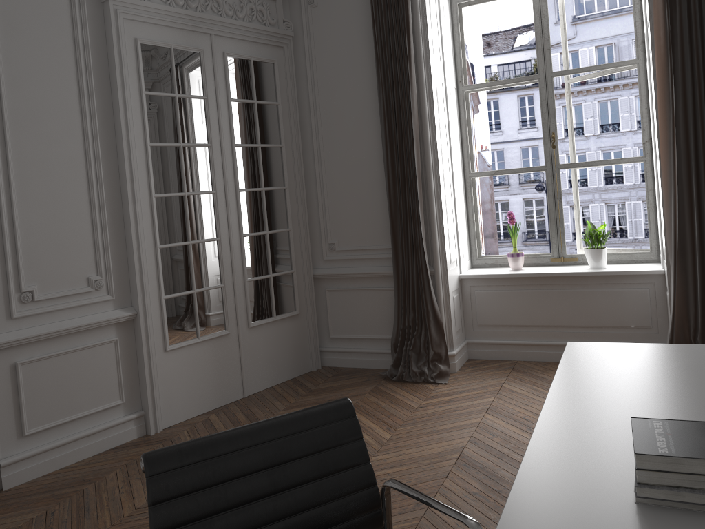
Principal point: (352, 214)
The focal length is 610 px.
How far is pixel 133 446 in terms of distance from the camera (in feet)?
12.1

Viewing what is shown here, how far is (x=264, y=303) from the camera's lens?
461 centimetres

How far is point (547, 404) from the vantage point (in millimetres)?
1739

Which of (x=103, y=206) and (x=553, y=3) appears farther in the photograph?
(x=553, y=3)

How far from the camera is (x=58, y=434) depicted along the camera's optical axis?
3477mm

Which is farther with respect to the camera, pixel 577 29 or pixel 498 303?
pixel 577 29

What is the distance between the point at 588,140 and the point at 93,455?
6.31m

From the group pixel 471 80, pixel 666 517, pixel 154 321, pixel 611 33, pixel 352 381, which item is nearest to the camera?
pixel 666 517

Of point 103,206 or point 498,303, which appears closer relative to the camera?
point 103,206

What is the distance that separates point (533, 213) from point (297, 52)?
13.4 feet

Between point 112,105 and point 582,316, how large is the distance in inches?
142

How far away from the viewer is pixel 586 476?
130 cm

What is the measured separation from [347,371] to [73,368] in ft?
6.87

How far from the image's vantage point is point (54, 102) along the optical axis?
3544mm

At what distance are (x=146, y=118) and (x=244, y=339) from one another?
5.63 ft

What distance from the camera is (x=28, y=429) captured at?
335cm

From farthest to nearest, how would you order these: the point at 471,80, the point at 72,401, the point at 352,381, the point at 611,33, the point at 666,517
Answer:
the point at 471,80, the point at 611,33, the point at 352,381, the point at 72,401, the point at 666,517

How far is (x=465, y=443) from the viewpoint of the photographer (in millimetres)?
3303

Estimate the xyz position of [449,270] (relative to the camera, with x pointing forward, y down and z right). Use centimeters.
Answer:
(467, 42, 75)

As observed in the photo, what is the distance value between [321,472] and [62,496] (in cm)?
242

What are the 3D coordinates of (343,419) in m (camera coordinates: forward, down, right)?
(1.38, 0.46, -0.02)

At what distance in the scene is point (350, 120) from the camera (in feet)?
16.0

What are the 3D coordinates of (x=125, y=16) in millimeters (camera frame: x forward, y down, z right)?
(3837, -1249, -1430)
